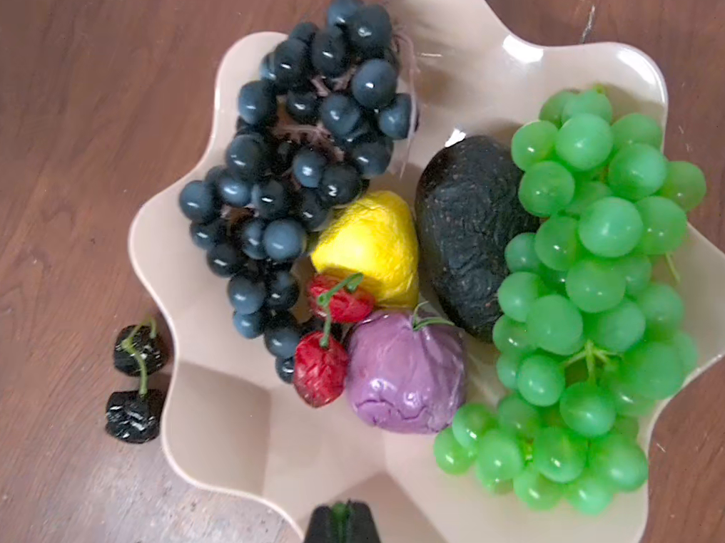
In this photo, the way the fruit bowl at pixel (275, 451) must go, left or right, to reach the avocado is right.
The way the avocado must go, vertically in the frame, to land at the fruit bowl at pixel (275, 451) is down.
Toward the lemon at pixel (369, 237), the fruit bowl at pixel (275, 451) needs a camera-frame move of 2 in to the right, 4 in up and 0 in back.
